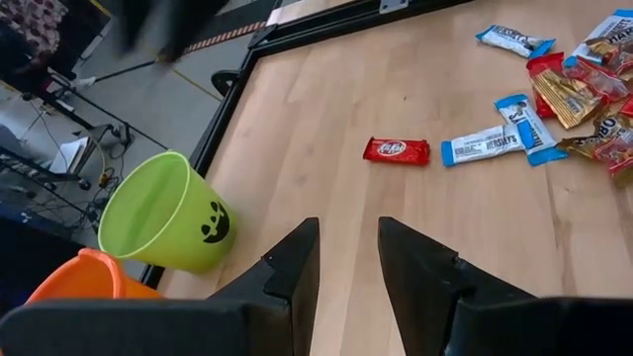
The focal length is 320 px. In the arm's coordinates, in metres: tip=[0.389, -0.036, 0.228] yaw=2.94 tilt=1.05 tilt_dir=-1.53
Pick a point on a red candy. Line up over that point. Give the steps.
Red candy: at (392, 151)
Going straight down, the gripper lands at: (434, 352)
Gap right in the image ≈ -0.002 m
Gap up in the image ≈ 0.220 m
Image right, in the arm's axes = (cos(yaw), sin(yaw)) = (cos(2.94), sin(2.94)) = (-0.980, 0.200)
Image up, in the arm's axes = (-sin(yaw), cos(yaw)) = (-0.200, -0.980)
Move = gap right × image right + gap up × image up = -0.002 × (-0.980, 0.200) + 0.220 × (-0.200, -0.980) = (-0.042, -0.216) m
Goal = tip + move = (0.389, -0.036) + (-0.042, -0.216) = (0.347, -0.252) m
Distance to move = √((-0.042)² + (-0.216)²) = 0.220 m
Lined up before the move (within 0.02 m)? 0.220 ≥ 0.02, so no
